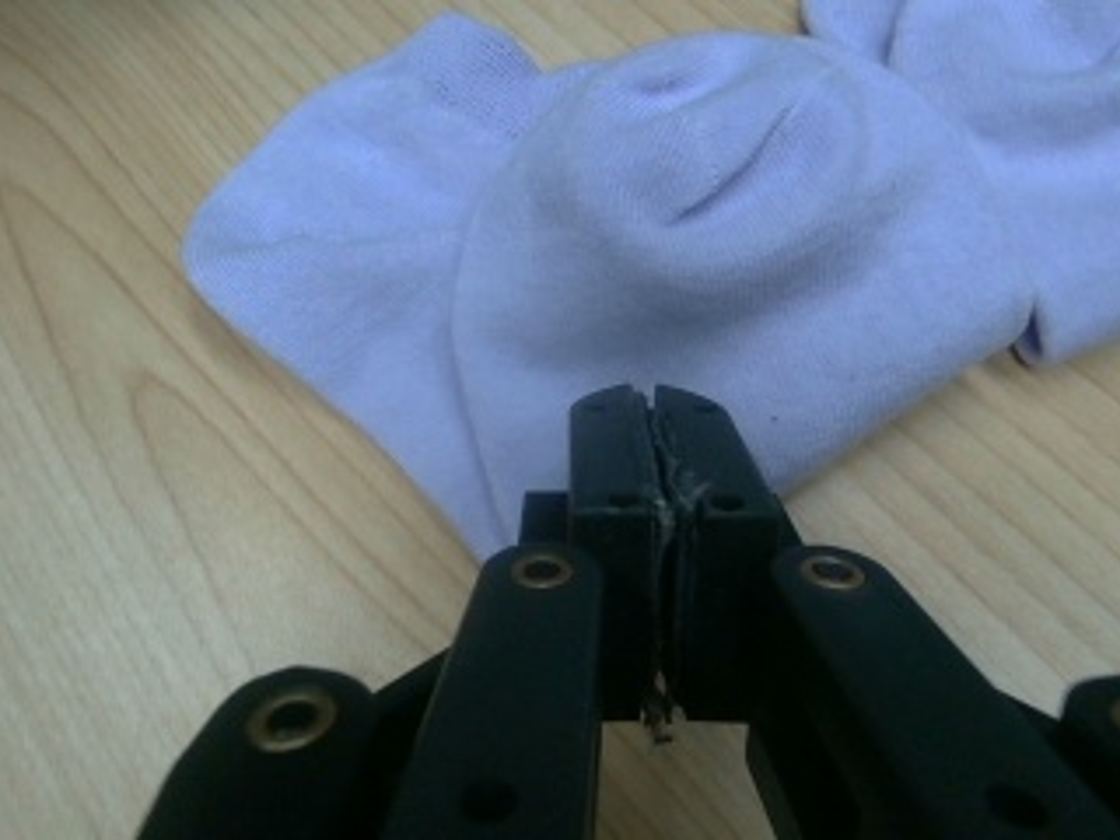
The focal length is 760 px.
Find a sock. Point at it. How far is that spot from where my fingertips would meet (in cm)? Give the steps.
Where the fingertips would meet: pixel (625, 478), depth ≈ 11.2 cm
Sock: pixel (740, 243), depth ≈ 10.9 cm
Ahead = object depth − fingertip depth = 10.9 − 11.2 = -0.3 cm
Right of the fingertips ≈ 1.6 cm
Down from the fingertips ≈ -3.4 cm
Distance = √(ahead² + right² + down²) = √((-0.3)² + 1.6² + (-3.4)²) = 3.8 cm
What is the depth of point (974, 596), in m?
0.111
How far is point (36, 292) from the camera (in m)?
0.126
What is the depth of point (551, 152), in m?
0.113
